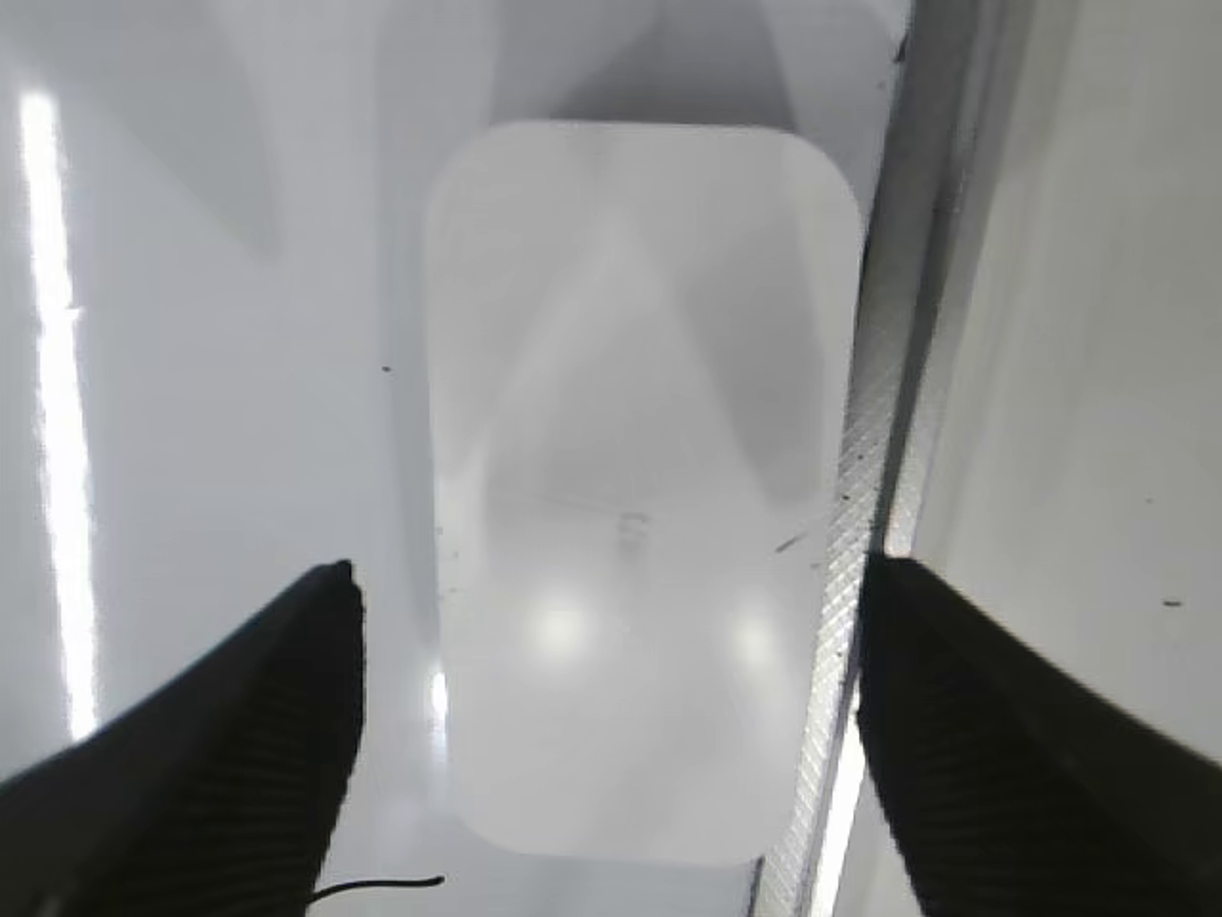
> Does a 10 cm opening suffice to grasp the eraser across its width?
yes
> What distance separates the eraser from the camera, in cm? A rough figure will do. Tell me briefly.
Looks like 14 cm.
